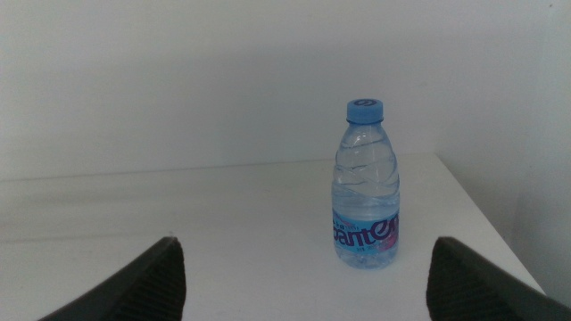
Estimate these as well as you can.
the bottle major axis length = 6.6 inches
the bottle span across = 2.5 inches
